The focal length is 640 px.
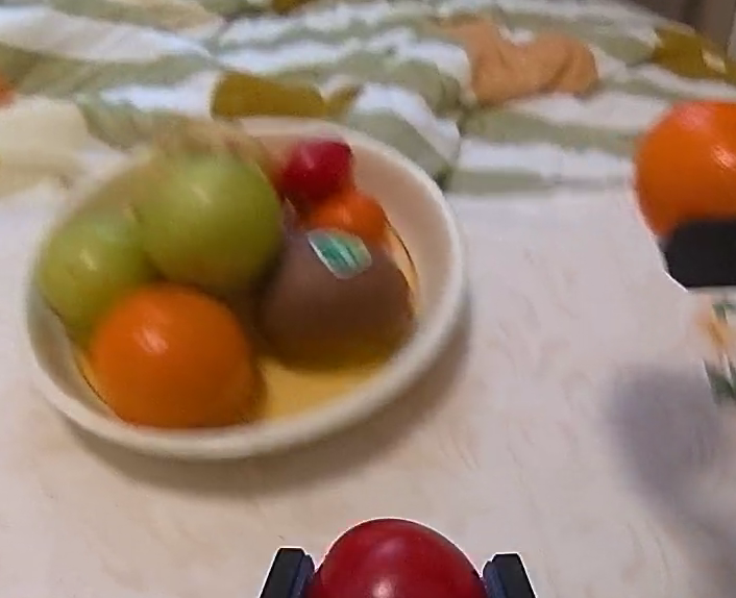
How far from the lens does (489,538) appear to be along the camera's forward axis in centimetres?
22.1

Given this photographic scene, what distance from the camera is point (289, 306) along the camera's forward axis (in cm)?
24.4

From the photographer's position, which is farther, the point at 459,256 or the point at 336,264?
the point at 459,256

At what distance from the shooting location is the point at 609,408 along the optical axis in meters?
0.26

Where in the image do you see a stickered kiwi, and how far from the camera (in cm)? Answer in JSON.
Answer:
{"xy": [338, 296], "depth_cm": 24.4}

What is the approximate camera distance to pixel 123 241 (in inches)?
9.89

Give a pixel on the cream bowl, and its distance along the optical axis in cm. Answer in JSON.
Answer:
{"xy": [442, 291], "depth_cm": 26.2}

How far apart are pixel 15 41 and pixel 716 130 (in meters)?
0.92

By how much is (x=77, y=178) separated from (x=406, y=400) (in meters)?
0.58

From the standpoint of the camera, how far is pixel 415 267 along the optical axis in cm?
30.1

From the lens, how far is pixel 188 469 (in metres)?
0.24

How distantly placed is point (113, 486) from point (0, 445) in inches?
2.45

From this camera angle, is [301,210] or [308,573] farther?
[301,210]

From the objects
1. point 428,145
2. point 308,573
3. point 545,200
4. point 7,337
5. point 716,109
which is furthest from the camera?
point 428,145

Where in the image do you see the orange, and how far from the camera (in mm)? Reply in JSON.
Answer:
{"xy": [724, 166], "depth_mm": 149}

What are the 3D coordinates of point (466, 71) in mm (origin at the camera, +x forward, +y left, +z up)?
(764, -118, 288)

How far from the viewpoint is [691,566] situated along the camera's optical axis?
0.688ft

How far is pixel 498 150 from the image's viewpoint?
733 mm

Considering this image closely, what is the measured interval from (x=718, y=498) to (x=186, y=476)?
0.718ft

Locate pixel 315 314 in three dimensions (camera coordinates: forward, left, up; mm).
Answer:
(244, 20, -5)
